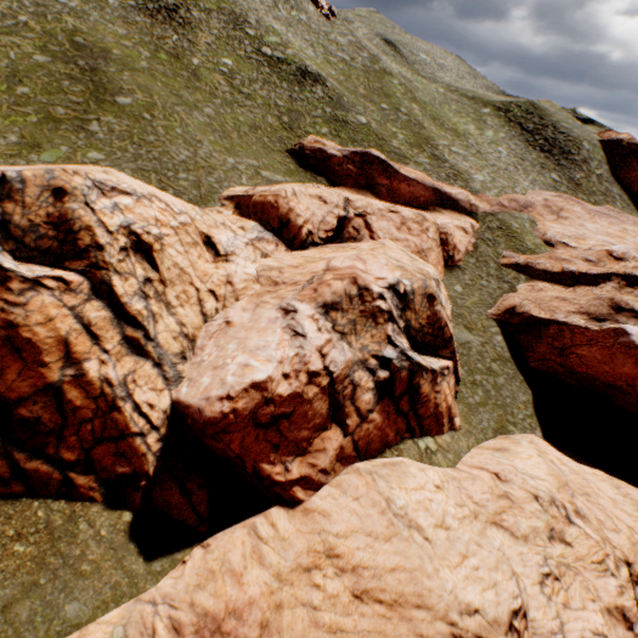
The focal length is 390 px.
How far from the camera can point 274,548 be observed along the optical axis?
13.7 metres

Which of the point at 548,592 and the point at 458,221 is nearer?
the point at 548,592

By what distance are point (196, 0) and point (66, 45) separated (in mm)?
17256

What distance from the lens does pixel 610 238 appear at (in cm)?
3873

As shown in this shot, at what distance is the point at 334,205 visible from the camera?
2686 cm

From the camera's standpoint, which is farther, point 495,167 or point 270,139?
point 495,167

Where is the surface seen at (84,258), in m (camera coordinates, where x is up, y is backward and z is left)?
(2.27, -14.51, 8.81)

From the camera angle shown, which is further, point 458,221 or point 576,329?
point 458,221

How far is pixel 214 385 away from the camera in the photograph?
14.7m

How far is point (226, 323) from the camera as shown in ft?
60.4

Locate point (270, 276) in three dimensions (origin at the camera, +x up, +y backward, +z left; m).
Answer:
(2.36, -21.69, 2.73)

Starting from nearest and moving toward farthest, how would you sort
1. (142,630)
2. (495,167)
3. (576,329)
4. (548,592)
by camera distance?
(142,630) < (548,592) < (576,329) < (495,167)

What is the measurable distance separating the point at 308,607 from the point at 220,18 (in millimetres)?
51871

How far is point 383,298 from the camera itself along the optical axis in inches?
726

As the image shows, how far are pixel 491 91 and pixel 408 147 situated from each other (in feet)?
181

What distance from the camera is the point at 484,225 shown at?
1423 inches

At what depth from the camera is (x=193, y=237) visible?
62.4ft

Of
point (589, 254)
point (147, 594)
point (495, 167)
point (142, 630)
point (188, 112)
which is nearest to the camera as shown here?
point (142, 630)

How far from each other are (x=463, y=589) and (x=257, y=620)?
23.9ft

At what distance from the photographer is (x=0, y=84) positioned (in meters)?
26.1

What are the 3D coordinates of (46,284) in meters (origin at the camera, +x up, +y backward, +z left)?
(1.18, -13.48, 9.53)

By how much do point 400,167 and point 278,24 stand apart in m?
26.8

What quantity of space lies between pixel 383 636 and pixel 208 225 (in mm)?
19959
